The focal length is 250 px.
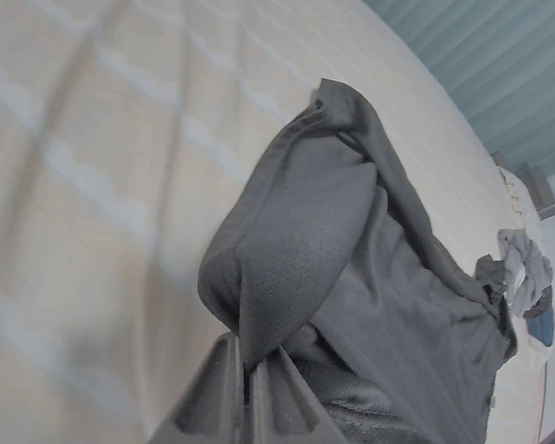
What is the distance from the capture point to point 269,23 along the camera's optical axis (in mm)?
253

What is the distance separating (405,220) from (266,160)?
151 millimetres

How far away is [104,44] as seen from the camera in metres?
0.123

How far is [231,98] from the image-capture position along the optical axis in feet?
0.572

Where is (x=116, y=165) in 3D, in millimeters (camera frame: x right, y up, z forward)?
(-84, 29, 113)

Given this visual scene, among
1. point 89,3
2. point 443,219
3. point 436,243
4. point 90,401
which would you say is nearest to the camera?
point 90,401

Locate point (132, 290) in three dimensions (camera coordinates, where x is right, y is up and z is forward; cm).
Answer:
(-6.6, -3.3, 10.2)

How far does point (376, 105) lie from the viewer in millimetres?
327

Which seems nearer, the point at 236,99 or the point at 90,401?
the point at 90,401

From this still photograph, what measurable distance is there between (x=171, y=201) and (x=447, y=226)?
36.5cm

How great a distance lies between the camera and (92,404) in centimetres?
7.6

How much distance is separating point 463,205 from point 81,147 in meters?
0.557

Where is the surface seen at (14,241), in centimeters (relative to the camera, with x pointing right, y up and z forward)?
(-11.4, -1.1, 7.4)

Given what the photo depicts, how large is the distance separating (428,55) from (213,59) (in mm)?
1493

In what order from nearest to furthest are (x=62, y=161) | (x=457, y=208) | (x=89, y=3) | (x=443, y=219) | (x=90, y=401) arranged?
(x=90, y=401) → (x=62, y=161) → (x=89, y=3) → (x=443, y=219) → (x=457, y=208)

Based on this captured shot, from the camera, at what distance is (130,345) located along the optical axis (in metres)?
0.094

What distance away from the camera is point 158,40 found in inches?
5.92

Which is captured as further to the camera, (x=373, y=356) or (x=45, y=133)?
(x=373, y=356)

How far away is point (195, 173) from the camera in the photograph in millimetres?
140

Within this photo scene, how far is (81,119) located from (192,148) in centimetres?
6.8

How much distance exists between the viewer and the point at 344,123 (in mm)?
218

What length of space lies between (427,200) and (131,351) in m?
0.357

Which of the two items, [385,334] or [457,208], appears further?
[457,208]
